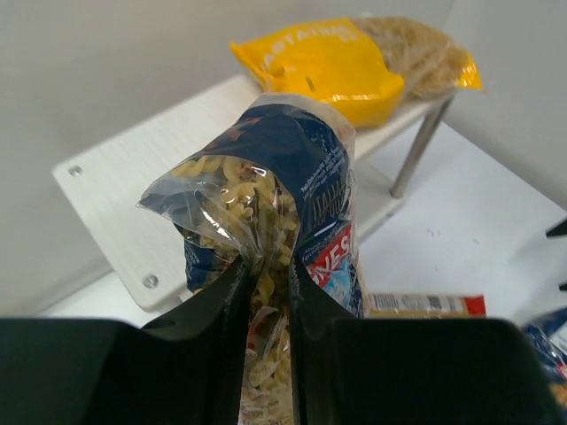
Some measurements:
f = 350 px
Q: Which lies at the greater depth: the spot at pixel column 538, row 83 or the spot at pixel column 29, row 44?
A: the spot at pixel column 538, row 83
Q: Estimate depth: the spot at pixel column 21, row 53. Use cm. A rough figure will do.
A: approx. 37cm
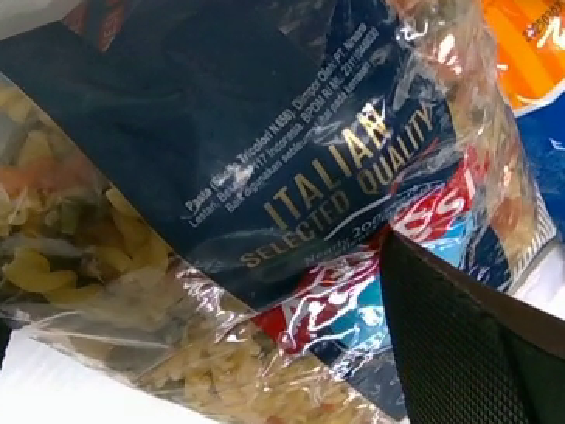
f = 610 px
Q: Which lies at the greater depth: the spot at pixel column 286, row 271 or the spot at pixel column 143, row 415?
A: the spot at pixel column 143, row 415
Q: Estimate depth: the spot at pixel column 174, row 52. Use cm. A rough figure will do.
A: approx. 11cm
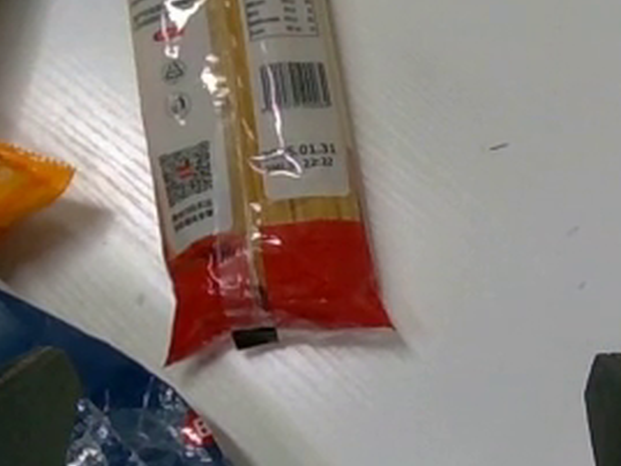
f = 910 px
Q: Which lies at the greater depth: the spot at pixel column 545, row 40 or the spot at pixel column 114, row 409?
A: the spot at pixel column 545, row 40
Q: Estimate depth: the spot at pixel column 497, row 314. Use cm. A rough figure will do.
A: approx. 36cm
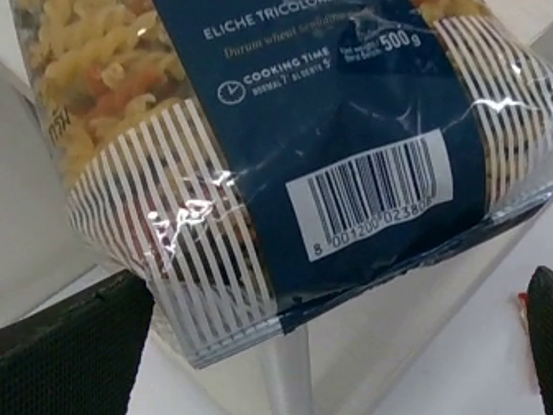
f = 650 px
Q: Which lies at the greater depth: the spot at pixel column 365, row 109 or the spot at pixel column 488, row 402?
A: the spot at pixel column 488, row 402
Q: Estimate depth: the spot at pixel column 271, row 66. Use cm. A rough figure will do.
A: approx. 16cm
